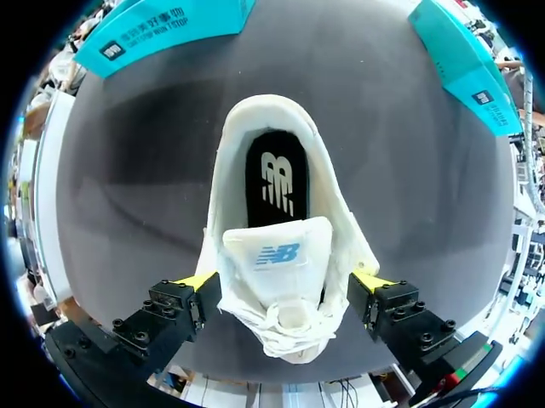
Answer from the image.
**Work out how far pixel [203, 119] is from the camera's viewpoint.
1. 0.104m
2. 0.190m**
2

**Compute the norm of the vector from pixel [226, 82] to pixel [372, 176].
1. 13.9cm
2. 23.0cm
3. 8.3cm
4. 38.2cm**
2

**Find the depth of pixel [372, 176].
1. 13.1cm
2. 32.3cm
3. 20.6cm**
3

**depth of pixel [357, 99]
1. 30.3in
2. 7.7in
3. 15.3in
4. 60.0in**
2

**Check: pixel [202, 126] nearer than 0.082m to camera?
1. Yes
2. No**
2

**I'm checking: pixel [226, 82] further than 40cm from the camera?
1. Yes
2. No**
2

